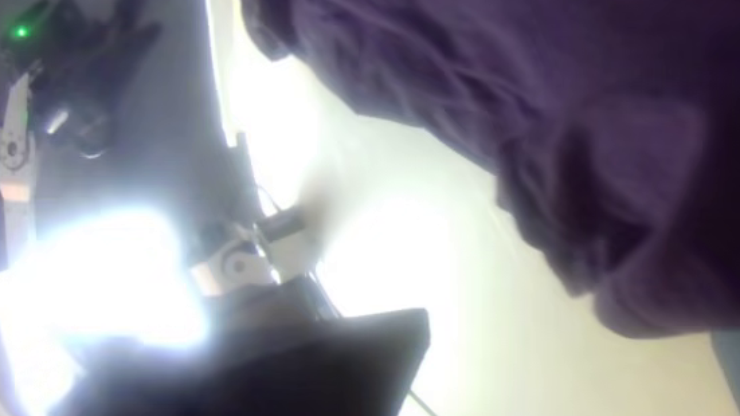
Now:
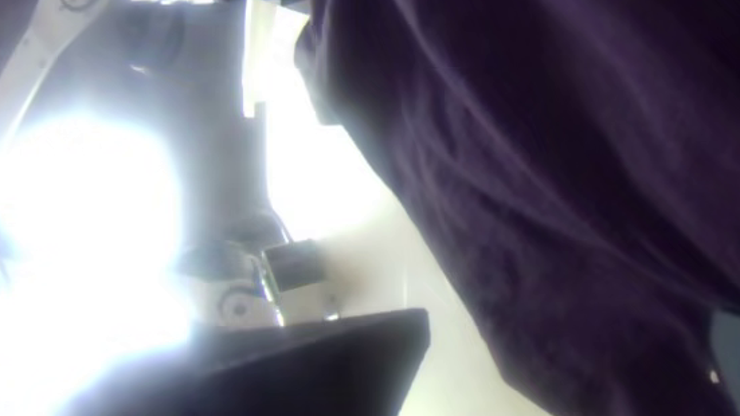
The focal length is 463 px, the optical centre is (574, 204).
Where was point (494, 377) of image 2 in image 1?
[387, 170]
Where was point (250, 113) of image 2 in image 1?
[234, 144]
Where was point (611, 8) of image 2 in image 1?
out of view
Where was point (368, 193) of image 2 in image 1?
[308, 110]
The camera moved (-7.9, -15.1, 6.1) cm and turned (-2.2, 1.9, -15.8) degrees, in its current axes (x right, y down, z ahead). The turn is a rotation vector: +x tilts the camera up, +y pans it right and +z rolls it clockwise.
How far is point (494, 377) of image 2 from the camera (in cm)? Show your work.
Same point in image 1: (387, 170)
Lens distortion: too large to triangulate
Depth: about 21.4 cm
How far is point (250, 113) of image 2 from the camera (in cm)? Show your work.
Same point in image 1: (234, 144)
Lens distortion: too large to triangulate
Depth: about 54.7 cm
